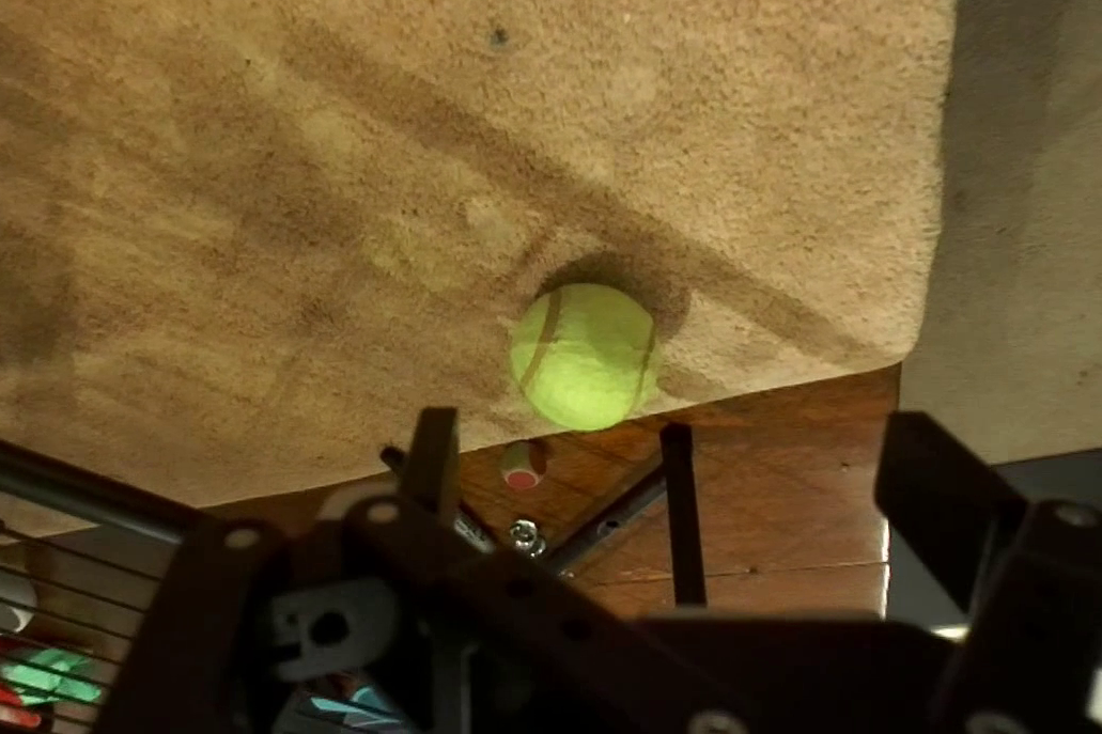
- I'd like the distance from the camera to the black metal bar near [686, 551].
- 37.0 cm
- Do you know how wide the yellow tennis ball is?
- 6.0 cm
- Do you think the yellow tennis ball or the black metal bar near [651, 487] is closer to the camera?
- the yellow tennis ball
